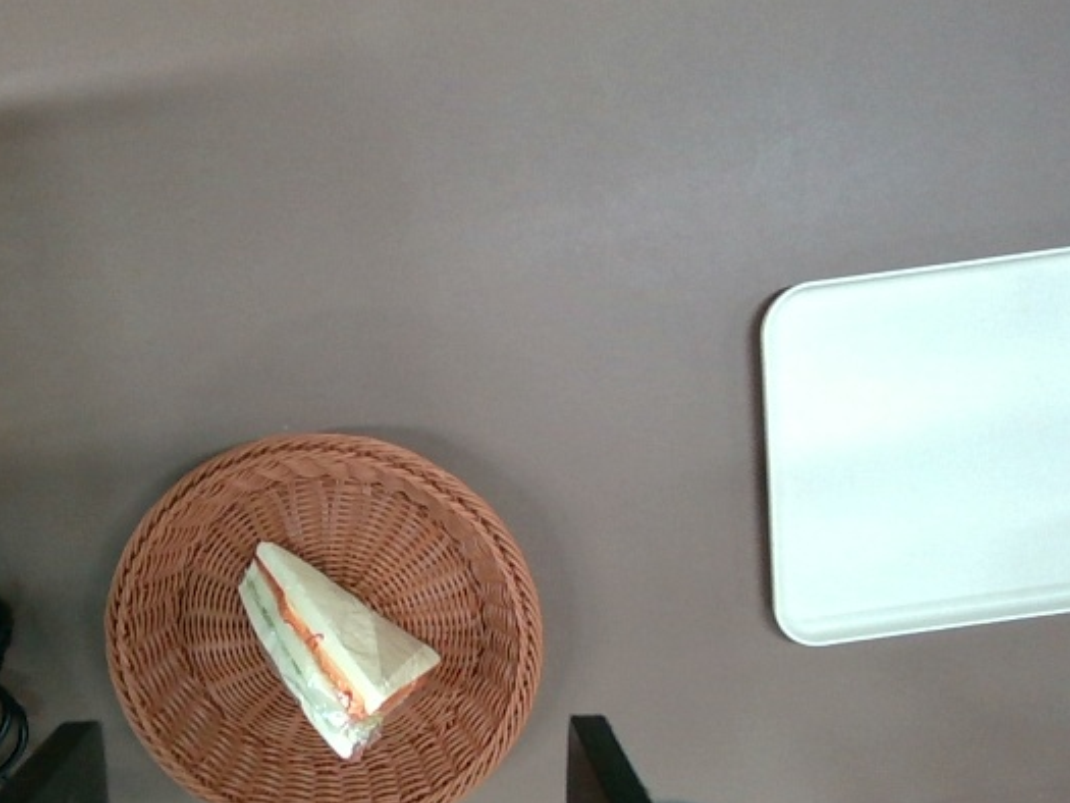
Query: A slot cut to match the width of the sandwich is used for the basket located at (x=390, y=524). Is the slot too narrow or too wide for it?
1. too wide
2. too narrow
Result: 2
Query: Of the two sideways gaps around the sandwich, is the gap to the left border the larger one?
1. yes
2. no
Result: 2
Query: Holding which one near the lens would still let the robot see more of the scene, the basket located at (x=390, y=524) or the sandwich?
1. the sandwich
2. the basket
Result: 1
